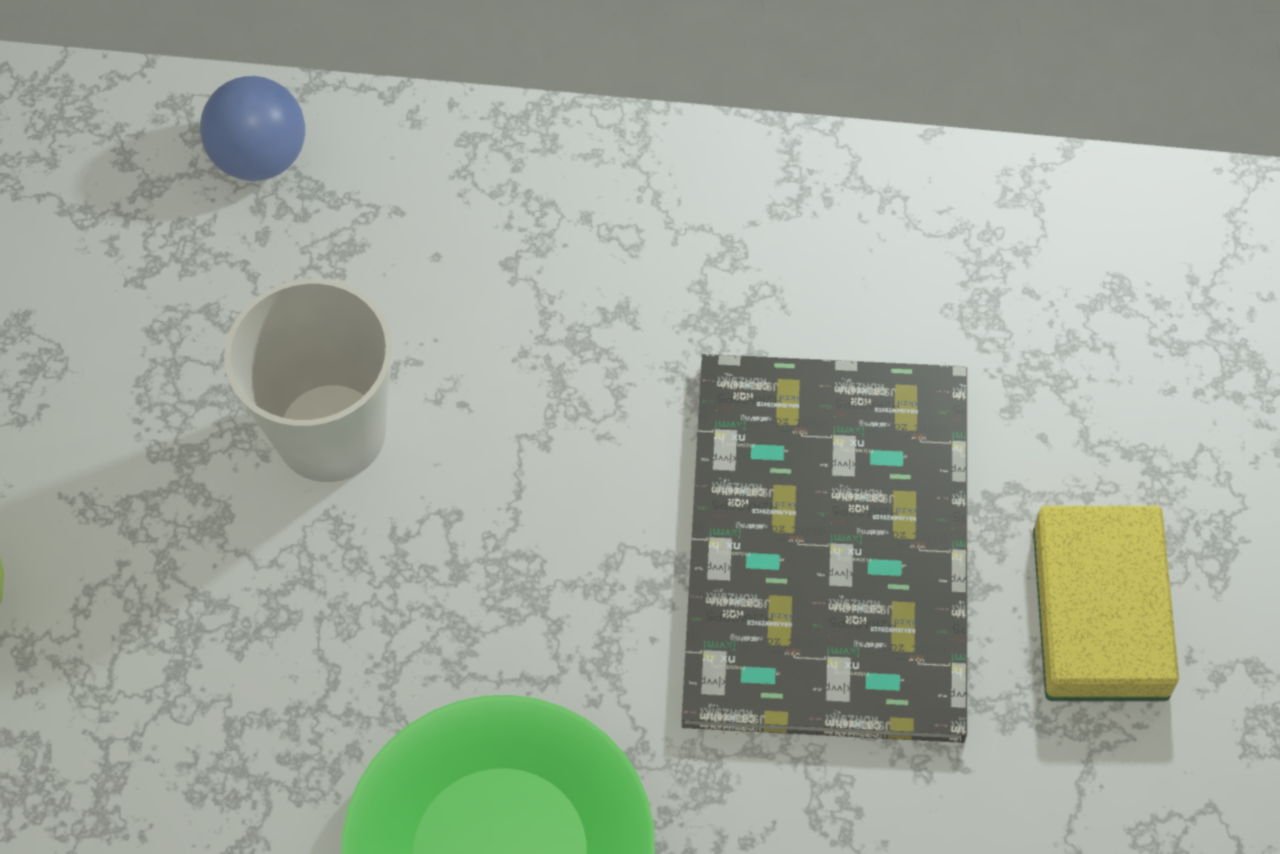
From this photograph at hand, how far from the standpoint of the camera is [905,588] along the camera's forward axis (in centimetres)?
123.1

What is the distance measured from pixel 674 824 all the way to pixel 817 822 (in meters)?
0.07

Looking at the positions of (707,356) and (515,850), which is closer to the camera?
(515,850)

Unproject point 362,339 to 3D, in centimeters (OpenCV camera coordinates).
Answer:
(-14.0, -4.4, 125.0)

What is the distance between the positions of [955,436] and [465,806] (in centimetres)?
31.3

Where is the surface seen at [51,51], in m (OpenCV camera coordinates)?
(-0.333, -0.212, 1.399)

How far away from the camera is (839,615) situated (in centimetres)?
122.5

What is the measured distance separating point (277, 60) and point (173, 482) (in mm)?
1159

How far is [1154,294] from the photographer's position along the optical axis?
1319 mm

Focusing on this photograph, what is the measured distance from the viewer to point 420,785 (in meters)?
1.19

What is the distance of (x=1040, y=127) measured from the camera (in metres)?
2.32

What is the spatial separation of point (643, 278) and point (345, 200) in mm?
171

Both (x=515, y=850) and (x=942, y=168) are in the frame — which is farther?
(x=942, y=168)

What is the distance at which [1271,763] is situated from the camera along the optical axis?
3.940ft

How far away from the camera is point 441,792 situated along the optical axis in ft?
3.92

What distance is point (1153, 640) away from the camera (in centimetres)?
120.1

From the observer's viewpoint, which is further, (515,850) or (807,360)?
(807,360)

